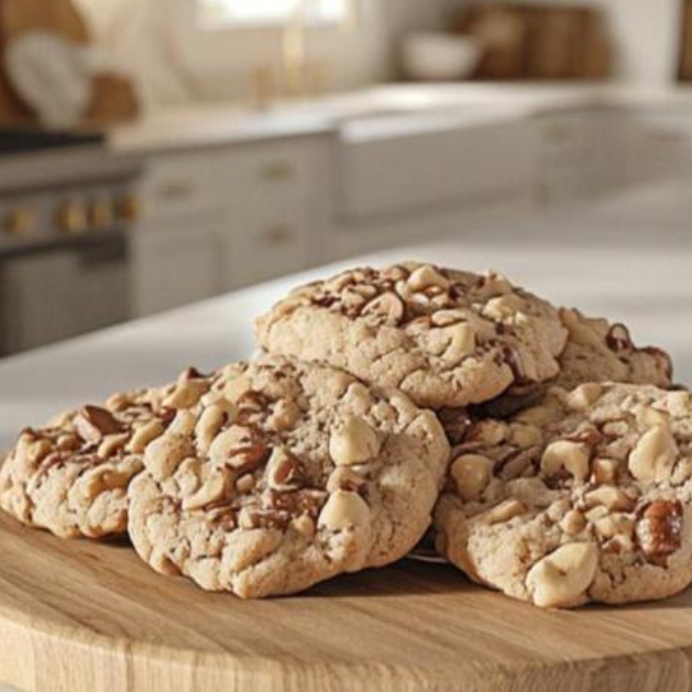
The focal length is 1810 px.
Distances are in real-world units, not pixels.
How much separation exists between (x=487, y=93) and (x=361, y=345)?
517cm

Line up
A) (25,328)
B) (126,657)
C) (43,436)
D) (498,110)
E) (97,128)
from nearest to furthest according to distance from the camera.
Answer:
(126,657) → (43,436) → (25,328) → (97,128) → (498,110)

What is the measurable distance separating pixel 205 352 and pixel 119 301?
2.29 meters

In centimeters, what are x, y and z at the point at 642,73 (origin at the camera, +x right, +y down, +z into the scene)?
(106, -97, 643)

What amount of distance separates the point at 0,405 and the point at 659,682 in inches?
33.0

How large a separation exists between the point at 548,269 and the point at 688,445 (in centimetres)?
132

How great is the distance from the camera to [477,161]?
536 centimetres

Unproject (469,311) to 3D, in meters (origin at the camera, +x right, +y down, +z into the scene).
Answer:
(0.07, -0.02, 1.05)

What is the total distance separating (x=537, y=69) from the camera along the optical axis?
21.4 feet

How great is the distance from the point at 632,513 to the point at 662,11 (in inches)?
222

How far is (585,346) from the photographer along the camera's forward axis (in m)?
1.10

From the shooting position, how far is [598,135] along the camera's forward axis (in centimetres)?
588

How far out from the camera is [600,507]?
0.92 meters

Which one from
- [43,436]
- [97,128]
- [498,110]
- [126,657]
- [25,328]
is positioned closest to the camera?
[126,657]

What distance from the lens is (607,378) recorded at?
107cm

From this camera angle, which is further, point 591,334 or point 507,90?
point 507,90

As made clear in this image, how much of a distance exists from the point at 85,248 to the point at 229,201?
65 cm

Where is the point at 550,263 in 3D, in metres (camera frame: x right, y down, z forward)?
(0.26, -0.11, 2.30)

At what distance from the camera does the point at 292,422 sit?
3.19 feet

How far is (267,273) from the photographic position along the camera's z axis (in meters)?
4.67

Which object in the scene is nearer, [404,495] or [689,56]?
[404,495]

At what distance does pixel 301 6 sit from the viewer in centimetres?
549
